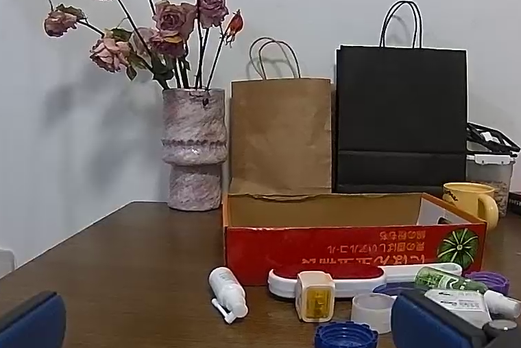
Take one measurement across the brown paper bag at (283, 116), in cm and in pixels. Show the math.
Real span ≈ 20.6 cm
Endpoints: (229, 116), (331, 116)
Apparent span = 331 - 229 = 102 px
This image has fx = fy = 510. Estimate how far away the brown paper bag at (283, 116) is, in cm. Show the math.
Distance = focal length × real span / apparent span = 510 × 20.6 / 102 = 103.0 cm
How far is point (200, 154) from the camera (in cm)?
97.8
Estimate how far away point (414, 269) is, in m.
0.566
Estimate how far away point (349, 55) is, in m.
0.931
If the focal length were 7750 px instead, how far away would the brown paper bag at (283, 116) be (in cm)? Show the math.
Distance = focal length × real span / apparent span = 7750 × 20.6 / 102 = 1565.2 cm
